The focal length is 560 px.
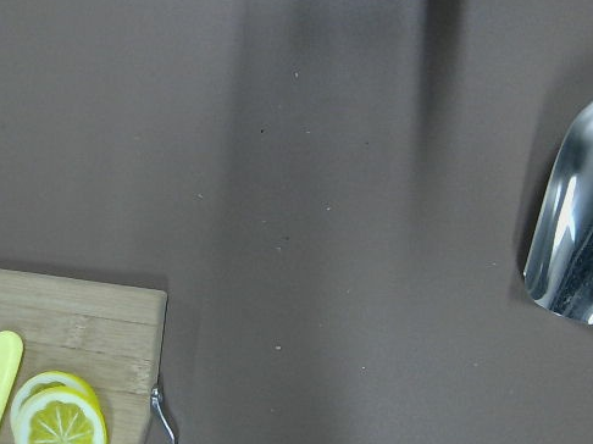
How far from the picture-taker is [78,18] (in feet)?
1.249

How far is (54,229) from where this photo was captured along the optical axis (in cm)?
37.9

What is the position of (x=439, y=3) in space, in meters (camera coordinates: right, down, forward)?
(0.093, -0.142, 0.364)

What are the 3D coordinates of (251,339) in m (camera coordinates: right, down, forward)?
(-0.029, 0.076, 0.368)

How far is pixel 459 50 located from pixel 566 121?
0.080m

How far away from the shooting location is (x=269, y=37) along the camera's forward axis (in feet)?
1.218

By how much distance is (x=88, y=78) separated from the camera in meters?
0.379

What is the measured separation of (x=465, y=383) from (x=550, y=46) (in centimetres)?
21.8

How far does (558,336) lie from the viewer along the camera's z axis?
0.355 meters

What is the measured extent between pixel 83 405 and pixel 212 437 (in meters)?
0.084

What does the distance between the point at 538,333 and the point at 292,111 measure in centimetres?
20.7

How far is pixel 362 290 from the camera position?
36.4 cm

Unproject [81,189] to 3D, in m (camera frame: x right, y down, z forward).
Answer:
(-0.147, -0.022, 0.378)

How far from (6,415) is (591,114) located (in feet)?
1.303

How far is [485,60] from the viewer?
0.361 m

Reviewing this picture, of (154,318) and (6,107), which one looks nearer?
(154,318)

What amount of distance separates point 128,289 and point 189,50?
164 mm

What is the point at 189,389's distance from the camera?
370 mm

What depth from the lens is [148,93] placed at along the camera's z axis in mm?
376
